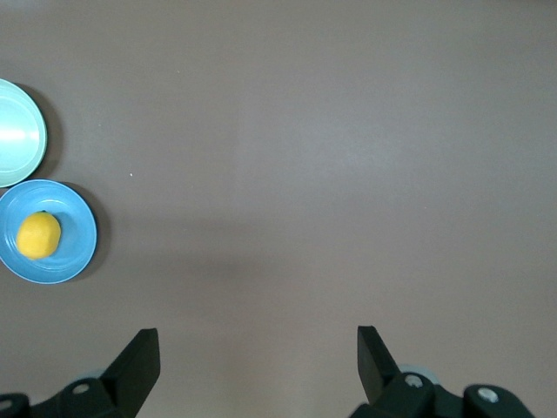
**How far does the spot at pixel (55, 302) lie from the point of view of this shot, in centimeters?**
That's 66.1 centimeters.

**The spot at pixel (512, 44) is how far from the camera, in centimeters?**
Looks like 60.1 centimeters.

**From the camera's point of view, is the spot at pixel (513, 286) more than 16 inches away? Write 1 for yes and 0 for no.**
1

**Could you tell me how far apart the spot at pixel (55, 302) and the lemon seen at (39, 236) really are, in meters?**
~0.158 meters

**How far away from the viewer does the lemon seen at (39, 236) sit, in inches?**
About 23.0 inches.

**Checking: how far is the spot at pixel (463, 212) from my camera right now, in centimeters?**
I'd estimate 63.5 centimeters.

